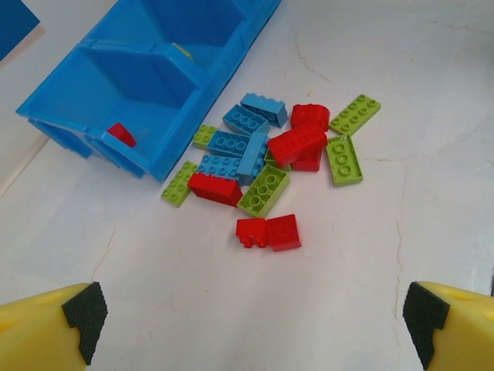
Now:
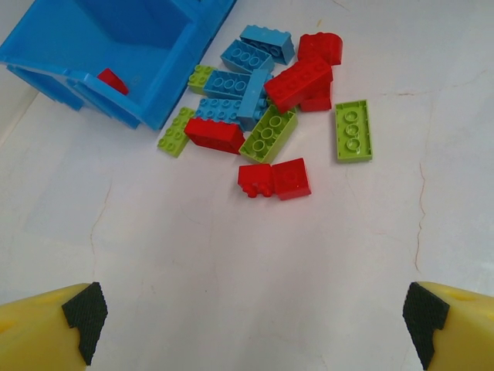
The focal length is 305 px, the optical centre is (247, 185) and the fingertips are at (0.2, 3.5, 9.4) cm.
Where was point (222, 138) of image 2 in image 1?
[222, 193]
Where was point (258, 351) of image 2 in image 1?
out of view
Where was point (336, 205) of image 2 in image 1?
[323, 258]
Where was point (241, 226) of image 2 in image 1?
[237, 274]
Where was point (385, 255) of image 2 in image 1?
[368, 305]
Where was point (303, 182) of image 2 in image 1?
[295, 235]
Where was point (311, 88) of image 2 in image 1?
[306, 150]
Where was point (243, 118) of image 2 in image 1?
[242, 175]
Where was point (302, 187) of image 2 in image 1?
[294, 240]
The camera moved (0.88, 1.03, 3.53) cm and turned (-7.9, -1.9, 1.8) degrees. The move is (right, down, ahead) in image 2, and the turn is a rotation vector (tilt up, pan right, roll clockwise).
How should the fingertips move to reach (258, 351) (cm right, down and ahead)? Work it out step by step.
Same point in image 1: out of view, so can't triangulate
Estimated depth ~ 26.3 cm
Right of the camera ~ 0.9 cm
Down from the camera ~ 14.5 cm
Offset = (right, down, depth) - fingertips = (0.9, 14.5, 26.3) - (0.2, 3.5, 9.4) = (0.7, 11.0, 16.9) cm
If I closed now, would that point be between the fingertips? no
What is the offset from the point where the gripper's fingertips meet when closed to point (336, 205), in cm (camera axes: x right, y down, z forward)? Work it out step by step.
Same point in image 1: (323, 258)
Lens distortion: small
Corrected for the turn = (323, 258) rotated by (7.9, 1.9, -1.8) degrees = (334, 213)
Shift in y = 213 - 205 = 8 px, too small to triangulate
Estimated depth ~ 28.7 cm
Right of the camera = (x - centre x) * depth / focal length = (336 - 247) * 28.7 / 305 = 8.4 cm
Down from the camera = (y - centre y) * depth / focal length = (205 - 185) * 28.7 / 305 = 1.9 cm
Offset = (right, down, depth) - fingertips = (8.4, 1.9, 28.7) - (0.2, 3.5, 9.4) = (8.2, -1.6, 19.3) cm
If I closed now, would that point be between the fingertips? no
